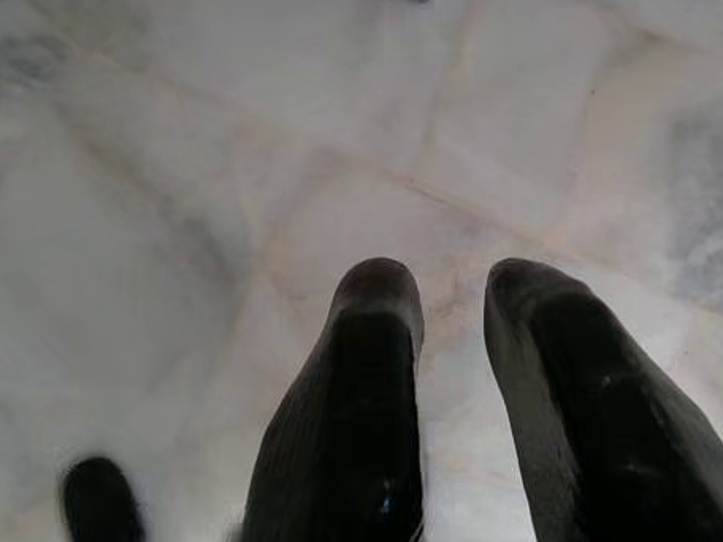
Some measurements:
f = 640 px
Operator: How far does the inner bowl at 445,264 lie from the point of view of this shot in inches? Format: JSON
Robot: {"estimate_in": null}
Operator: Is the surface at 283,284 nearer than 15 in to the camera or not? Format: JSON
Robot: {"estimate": false}
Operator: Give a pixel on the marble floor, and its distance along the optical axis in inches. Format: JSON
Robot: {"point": [192, 179], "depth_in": 27.6}
